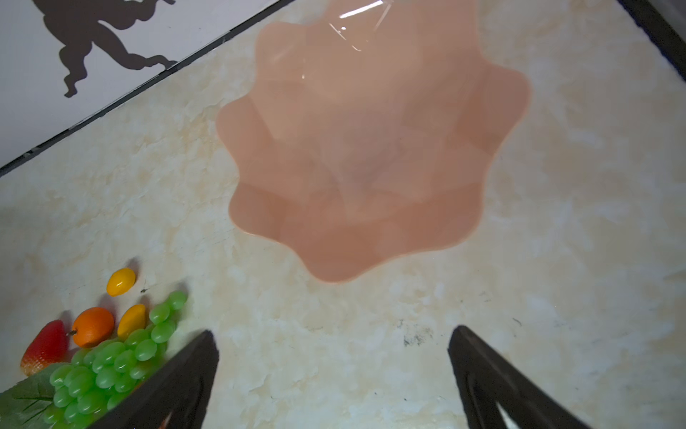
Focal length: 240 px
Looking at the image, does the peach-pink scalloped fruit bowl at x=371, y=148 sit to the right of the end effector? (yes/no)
yes
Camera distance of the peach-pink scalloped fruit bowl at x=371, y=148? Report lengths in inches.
10.3 inches
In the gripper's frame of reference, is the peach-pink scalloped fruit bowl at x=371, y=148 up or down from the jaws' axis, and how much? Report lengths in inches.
up by 1.0 inches
